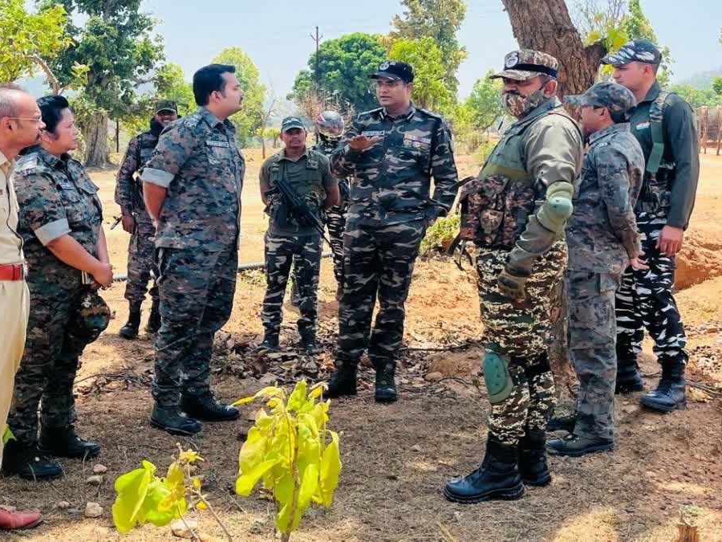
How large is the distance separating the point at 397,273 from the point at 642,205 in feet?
4.89

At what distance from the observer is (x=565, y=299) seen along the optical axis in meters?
5.14

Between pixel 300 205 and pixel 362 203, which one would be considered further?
pixel 300 205

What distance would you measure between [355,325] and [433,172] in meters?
1.08

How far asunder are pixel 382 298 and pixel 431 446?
1068 millimetres

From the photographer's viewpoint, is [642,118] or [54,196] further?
[642,118]

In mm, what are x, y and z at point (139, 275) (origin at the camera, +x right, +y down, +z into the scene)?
(-1838, 33, 6358)

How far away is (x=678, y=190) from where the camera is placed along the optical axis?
14.7 feet

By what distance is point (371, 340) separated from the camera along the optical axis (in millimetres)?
5015

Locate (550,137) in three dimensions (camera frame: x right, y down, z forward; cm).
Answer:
(79, -56, 328)

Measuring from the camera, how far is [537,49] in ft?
17.8

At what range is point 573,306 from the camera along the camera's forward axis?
13.5 ft

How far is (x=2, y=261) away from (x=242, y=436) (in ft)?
6.14

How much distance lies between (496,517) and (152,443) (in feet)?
6.07

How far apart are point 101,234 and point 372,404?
6.85ft

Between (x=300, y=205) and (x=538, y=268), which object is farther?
(x=300, y=205)

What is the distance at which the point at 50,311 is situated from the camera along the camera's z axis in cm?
339

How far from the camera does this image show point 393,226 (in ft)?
15.5

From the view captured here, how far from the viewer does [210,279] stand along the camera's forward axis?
165 inches

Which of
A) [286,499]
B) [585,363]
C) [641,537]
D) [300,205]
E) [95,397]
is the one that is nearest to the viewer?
[286,499]

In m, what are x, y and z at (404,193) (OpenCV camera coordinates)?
(0.27, -0.47, 4.76)

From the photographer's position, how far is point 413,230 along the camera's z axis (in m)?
4.76

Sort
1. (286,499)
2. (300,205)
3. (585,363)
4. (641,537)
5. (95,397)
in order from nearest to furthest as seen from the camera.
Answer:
1. (286,499)
2. (641,537)
3. (585,363)
4. (95,397)
5. (300,205)
